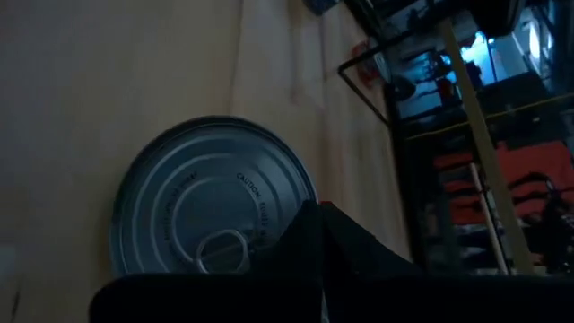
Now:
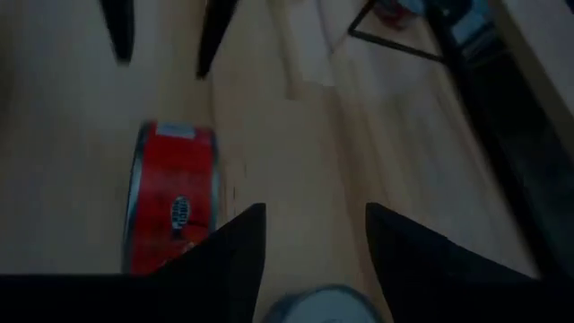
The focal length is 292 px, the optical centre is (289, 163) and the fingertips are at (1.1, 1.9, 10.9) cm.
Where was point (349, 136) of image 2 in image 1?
[328, 155]
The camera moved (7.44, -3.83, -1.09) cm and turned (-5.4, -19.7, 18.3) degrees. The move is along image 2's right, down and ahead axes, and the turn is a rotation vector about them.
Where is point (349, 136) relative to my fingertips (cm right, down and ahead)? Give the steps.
Same point in image 1: (328, 155)
Lens distortion: small
Without the rotation = (328, 155) rotated by (5.4, 19.7, -18.3) degrees = (429, 94)
Disparity in x = 429 - 349 = 80 px
Pixels from centre = 429 - 289 = 140 px
Depth = (focal length * move right - pixels from centre * move ahead) / disparity = (292 * 7.44 - 140 * (-1.09)) / 80 = (2172.48 - (-152.6)) / 80 = 2325.08 / 80 = 29.1 cm
Right of the camera = (x - centre x) * depth / focal length = (349 - 289) * 29.1 / 292 = 6.0 cm
Down from the camera = (y - centre y) * depth / focal length = (136 - 163) * 29.1 / 292 = -2.7 cm
Offset = (right, down, depth) - fingertips = (6.0, -2.7, 29.1) - (1.1, 1.9, 10.9) = (4.9, -4.6, 18.2) cm
Between the fingers? no
